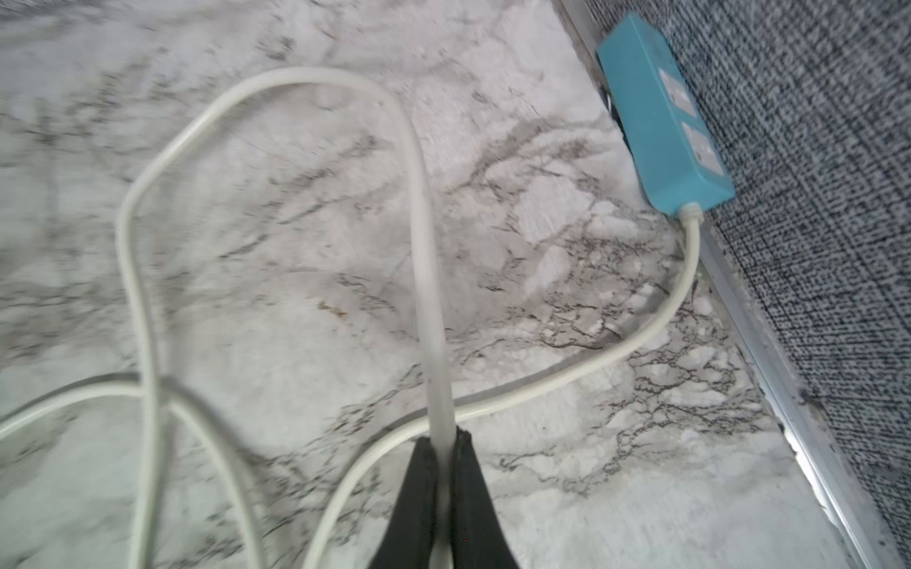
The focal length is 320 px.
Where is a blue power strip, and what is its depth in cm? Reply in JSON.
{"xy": [672, 147], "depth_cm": 21.4}
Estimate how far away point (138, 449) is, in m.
0.173
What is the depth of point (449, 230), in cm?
21.6
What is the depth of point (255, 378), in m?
0.186
